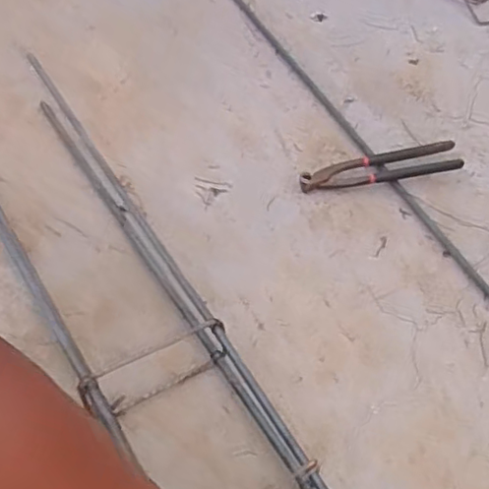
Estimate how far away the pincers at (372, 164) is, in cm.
84.0
